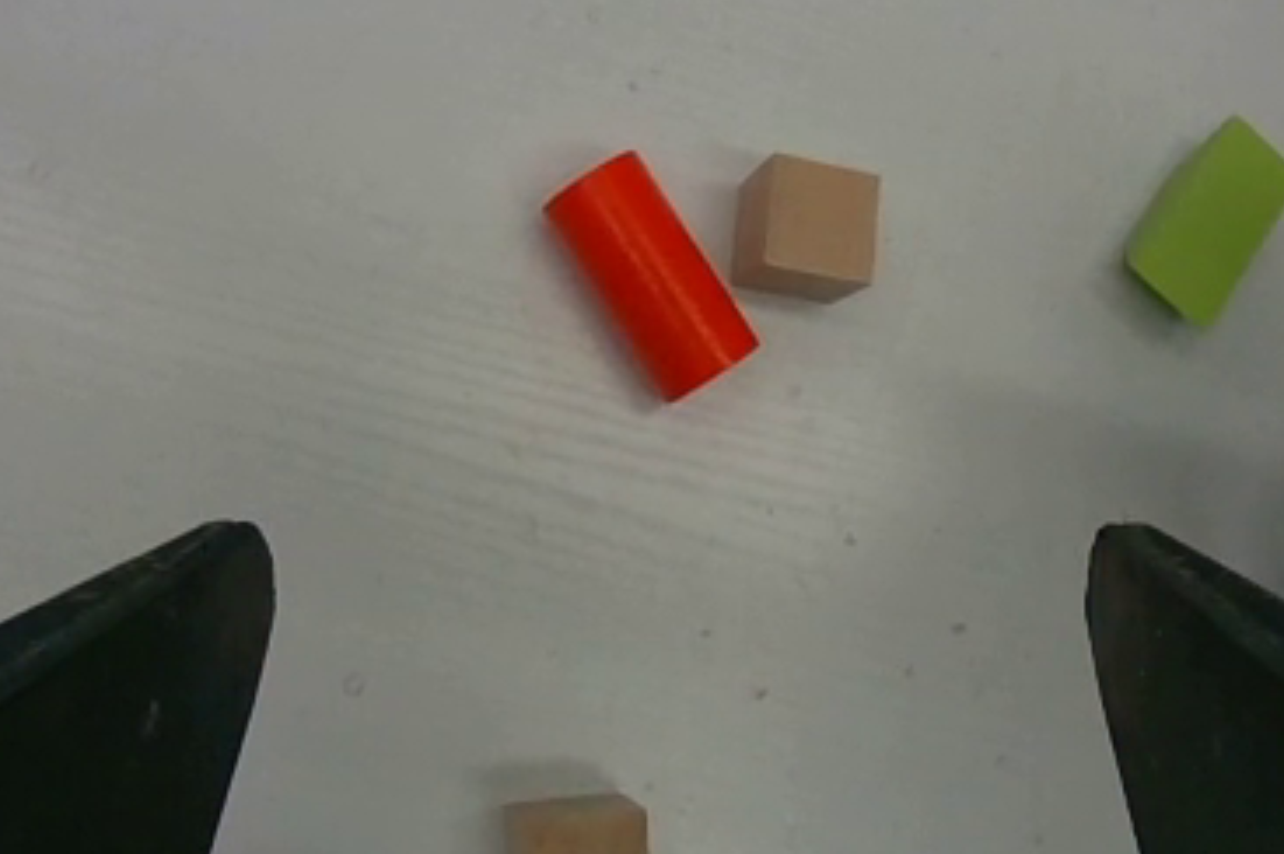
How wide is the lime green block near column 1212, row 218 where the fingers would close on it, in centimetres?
Approx. 2.9 centimetres.
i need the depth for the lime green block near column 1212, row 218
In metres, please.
Approx. 0.333 metres.
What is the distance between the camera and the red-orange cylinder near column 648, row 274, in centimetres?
Approx. 28.1 centimetres.
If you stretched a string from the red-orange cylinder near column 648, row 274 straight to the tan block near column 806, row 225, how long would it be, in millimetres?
Approx. 36 millimetres.
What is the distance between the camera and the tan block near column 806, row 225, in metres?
Approx. 0.291 metres.
